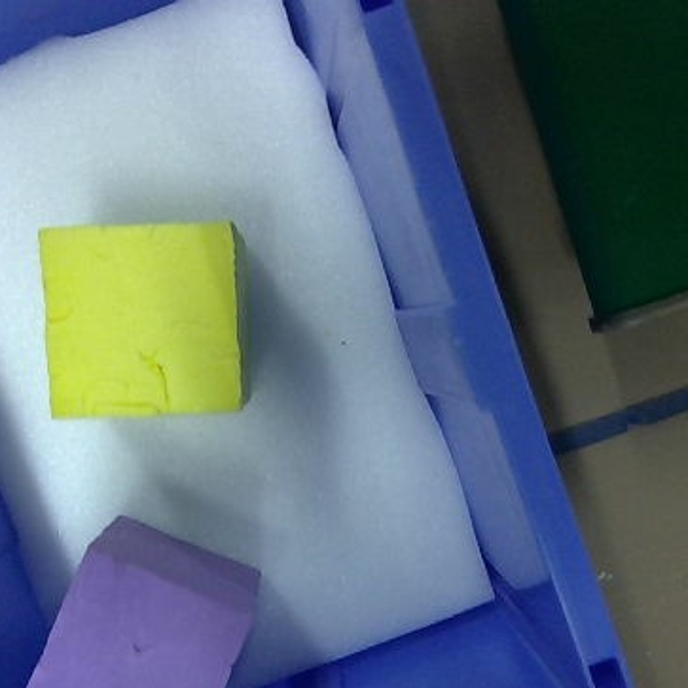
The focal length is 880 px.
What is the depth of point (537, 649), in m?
0.300
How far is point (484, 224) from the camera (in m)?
0.360
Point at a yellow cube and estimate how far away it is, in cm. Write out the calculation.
Pixel: (144, 319)
Endpoints: (45, 325), (242, 314)
Span in pixels = √((242 - 45)² + (325 - 314)²) = 197 px
Actual span ≈ 6.2 cm
Distance = focal length × actual span / span in pixels = 880 × 6.2 / 197 = 27.7 cm
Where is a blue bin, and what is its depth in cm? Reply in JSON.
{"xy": [484, 628], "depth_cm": 33.7}
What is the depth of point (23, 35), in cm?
31.9
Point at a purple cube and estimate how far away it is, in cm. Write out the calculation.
Pixel: (144, 643)
Endpoints: (63, 607), (231, 677)
Span in pixels = √((231 - 63)² + (677 - 607)²) = 182 px
Actual span ≈ 5.9 cm
Distance = focal length × actual span / span in pixels = 880 × 5.9 / 182 = 28.5 cm
